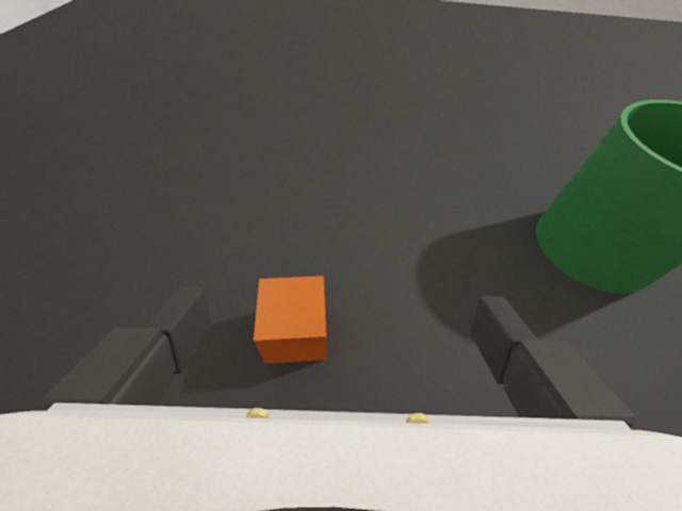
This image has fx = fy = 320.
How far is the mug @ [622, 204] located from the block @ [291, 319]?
18.9 centimetres

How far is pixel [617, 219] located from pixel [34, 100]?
52.4 centimetres

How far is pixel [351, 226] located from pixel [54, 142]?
29.0 centimetres

